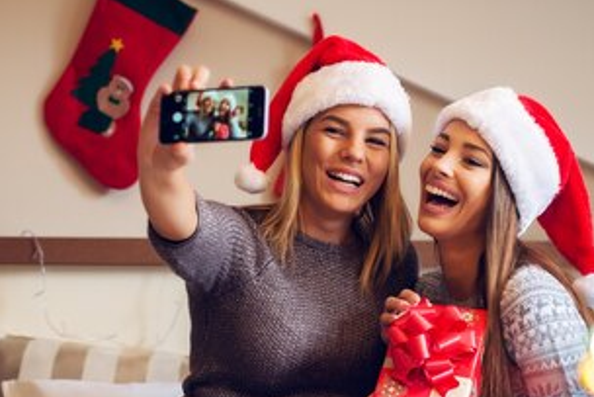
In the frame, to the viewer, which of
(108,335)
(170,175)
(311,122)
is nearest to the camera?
(170,175)

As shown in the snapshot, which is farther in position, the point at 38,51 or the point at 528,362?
the point at 38,51

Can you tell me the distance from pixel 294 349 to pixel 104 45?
3.48 feet

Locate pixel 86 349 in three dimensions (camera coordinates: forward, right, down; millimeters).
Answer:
(2426, -407, 292)

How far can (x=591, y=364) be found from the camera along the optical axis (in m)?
1.03

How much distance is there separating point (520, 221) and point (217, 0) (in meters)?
1.10

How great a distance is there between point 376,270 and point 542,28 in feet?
3.13

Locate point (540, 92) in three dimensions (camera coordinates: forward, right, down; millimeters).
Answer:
(2616, 510, -221)

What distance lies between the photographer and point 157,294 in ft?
8.51

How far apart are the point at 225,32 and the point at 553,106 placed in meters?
0.71

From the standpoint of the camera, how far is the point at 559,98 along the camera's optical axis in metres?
2.61

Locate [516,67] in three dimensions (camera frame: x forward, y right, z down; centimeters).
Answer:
(263, 46, -28)

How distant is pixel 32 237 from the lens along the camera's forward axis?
8.41ft

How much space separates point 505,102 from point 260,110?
0.48 metres

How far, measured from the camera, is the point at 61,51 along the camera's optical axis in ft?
8.72

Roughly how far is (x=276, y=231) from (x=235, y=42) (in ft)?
2.96

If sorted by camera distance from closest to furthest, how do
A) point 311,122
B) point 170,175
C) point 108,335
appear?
point 170,175
point 311,122
point 108,335

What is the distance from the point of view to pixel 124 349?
2.46 m

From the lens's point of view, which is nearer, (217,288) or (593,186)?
(217,288)

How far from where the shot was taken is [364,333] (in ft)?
5.99

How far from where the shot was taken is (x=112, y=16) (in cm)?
261

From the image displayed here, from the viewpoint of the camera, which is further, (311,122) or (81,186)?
(81,186)

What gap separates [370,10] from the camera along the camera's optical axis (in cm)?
266
